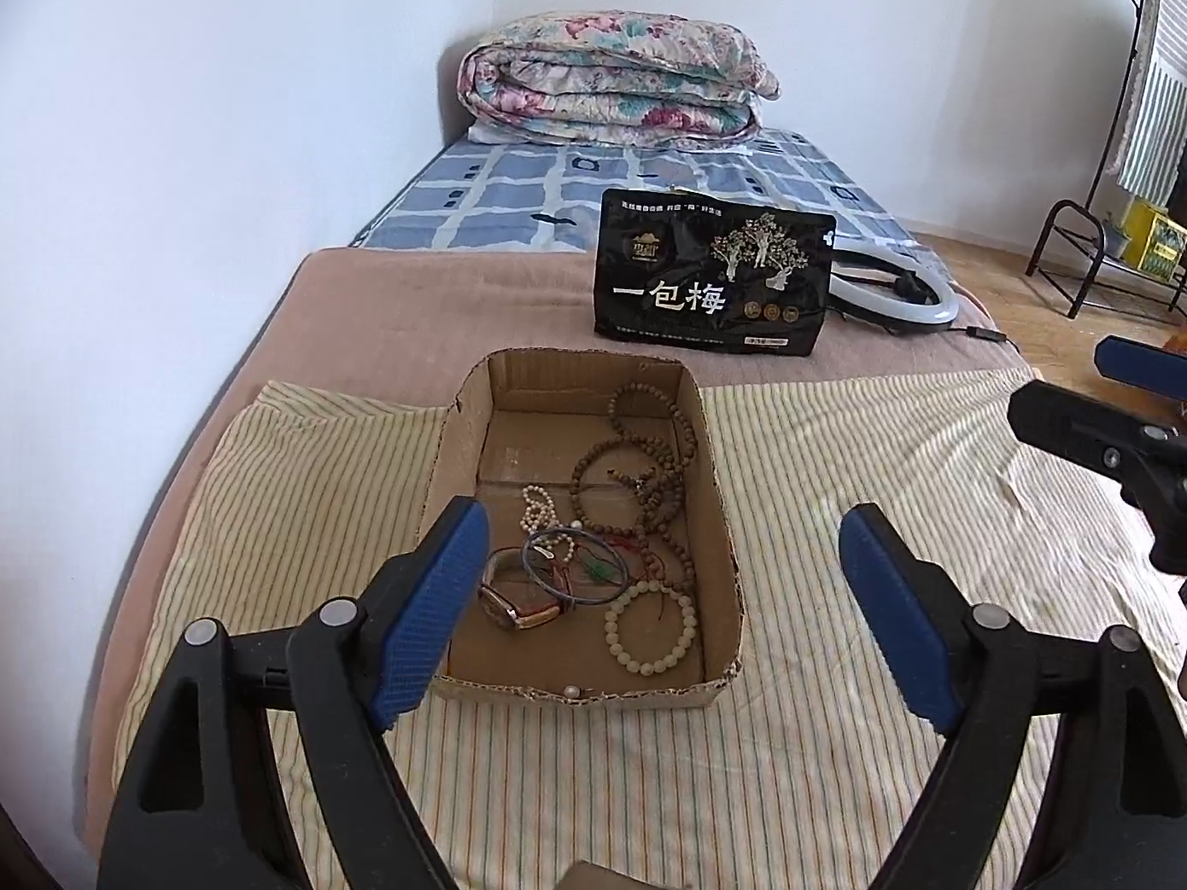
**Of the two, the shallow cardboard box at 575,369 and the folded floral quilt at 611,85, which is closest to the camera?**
shallow cardboard box

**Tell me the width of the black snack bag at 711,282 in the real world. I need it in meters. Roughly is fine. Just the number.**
0.15

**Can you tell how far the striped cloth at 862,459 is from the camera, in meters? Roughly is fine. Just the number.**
0.43

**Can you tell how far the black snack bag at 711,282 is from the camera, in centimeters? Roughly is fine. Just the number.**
52

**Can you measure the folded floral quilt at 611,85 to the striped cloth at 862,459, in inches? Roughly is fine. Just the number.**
40

